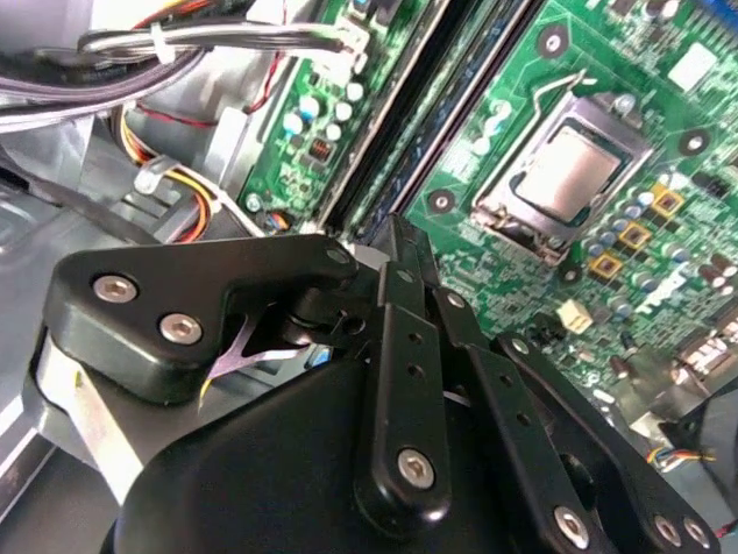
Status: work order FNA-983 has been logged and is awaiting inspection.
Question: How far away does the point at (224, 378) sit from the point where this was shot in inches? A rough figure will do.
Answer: 11 inches

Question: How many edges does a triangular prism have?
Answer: Nine edges.

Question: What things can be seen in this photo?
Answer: A black robotic hand, a circuit board, a processor, memory slots, cables and screws.

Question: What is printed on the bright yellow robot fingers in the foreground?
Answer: The robot fingers in the foreground are black, not bright yellow, and no printing is visible on them.

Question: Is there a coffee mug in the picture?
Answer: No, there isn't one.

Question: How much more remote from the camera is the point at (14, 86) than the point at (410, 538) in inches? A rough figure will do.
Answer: 2 inches

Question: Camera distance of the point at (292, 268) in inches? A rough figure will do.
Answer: 4 inches

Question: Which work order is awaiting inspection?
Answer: FNA-983

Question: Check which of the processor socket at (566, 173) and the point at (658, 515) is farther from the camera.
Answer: the processor socket at (566, 173)

